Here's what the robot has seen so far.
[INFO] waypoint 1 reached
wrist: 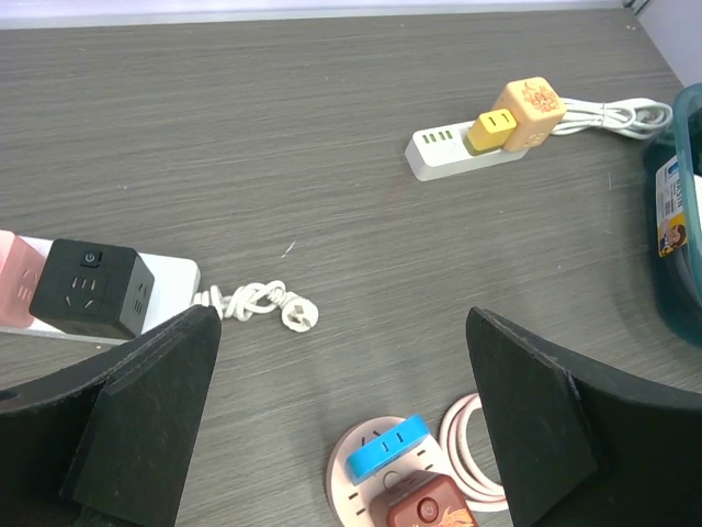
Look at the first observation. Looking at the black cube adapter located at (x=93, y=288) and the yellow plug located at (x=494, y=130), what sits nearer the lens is the black cube adapter.
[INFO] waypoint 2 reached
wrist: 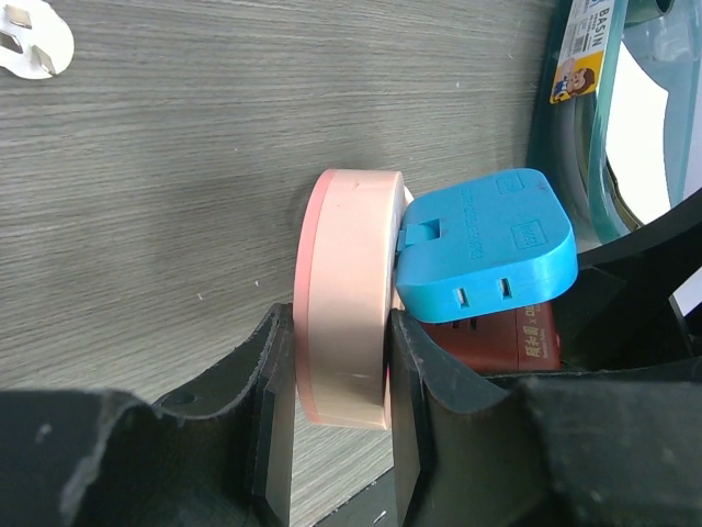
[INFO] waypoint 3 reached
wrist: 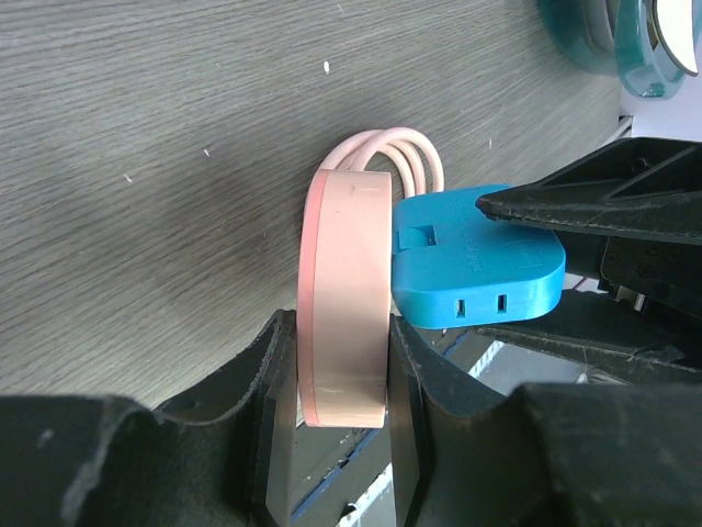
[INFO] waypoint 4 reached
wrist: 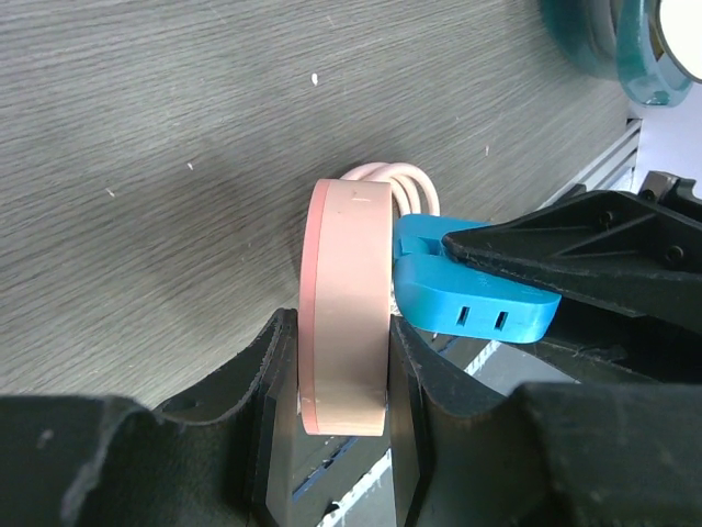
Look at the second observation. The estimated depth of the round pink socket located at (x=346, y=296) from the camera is 13 cm.
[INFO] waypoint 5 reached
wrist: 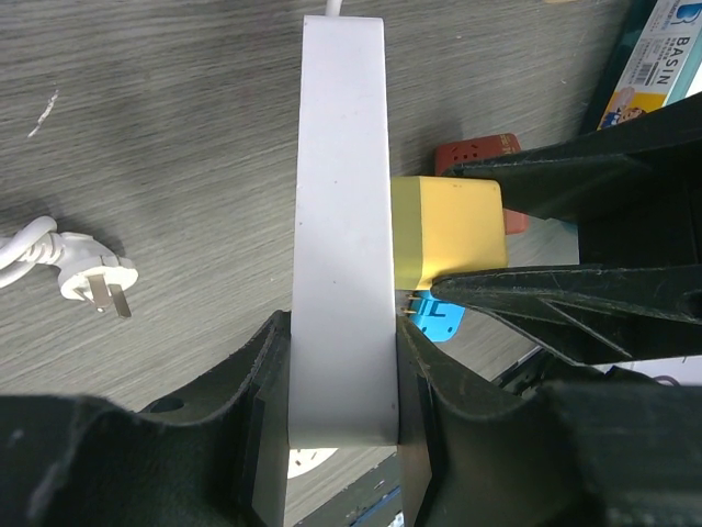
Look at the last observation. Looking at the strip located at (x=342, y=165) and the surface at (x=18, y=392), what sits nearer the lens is the strip located at (x=342, y=165).
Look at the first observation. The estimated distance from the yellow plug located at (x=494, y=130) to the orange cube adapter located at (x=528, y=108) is 4 cm.
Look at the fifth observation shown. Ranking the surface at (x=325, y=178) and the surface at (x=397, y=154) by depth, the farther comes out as the surface at (x=397, y=154).
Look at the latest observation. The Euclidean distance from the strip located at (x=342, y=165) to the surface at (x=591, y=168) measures 9 cm.
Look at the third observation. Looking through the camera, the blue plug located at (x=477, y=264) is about 14 cm away.
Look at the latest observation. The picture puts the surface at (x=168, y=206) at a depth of 23 cm.
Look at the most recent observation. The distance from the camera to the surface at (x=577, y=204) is 18 cm.
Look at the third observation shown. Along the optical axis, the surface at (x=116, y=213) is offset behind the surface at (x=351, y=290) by 4 cm.
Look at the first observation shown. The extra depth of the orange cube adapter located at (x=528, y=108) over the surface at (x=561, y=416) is 37 cm.
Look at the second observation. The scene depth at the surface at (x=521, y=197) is 15 cm.
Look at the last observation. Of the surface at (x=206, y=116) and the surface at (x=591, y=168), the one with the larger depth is the surface at (x=206, y=116).
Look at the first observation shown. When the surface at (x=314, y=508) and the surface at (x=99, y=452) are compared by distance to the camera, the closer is the surface at (x=99, y=452).
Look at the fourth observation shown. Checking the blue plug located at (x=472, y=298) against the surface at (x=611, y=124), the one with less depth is the blue plug located at (x=472, y=298).
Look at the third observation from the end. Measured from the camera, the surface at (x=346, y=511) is 32 cm away.
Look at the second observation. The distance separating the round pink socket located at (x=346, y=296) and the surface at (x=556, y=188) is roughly 40 cm.
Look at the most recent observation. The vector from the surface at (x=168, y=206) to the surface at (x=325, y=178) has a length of 13 cm.
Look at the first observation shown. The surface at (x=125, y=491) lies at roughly 9 cm from the camera.
